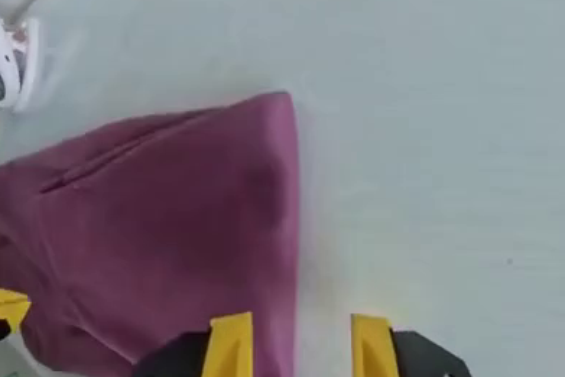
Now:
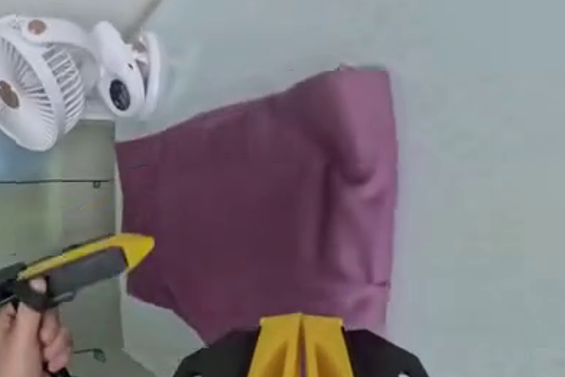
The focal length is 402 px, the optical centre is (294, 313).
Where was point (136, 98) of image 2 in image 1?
[11, 90]
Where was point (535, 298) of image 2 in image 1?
out of view
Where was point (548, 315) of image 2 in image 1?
out of view
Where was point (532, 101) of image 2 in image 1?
[318, 211]
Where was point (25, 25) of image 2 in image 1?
out of view
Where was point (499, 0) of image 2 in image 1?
[312, 91]
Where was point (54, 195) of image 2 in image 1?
out of view
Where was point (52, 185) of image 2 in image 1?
out of view
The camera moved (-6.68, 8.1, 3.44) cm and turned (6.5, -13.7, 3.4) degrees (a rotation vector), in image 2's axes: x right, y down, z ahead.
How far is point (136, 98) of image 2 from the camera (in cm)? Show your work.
Same point in image 1: (11, 90)
Lens distortion: too large to triangulate
Depth by eye ≈ 52.5 cm
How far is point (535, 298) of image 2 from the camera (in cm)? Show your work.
Same point in image 1: out of view, so can't triangulate
Depth by eye ≈ 20.0 cm
